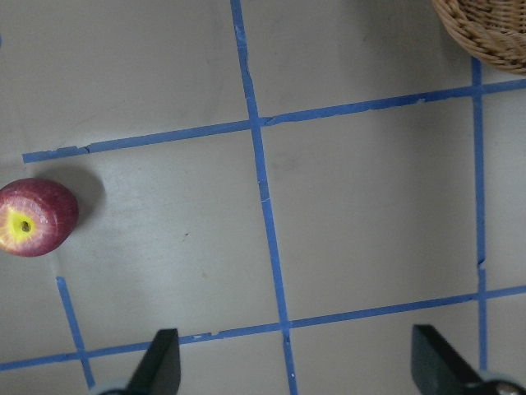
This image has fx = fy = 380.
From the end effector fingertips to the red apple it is 30.0 cm.
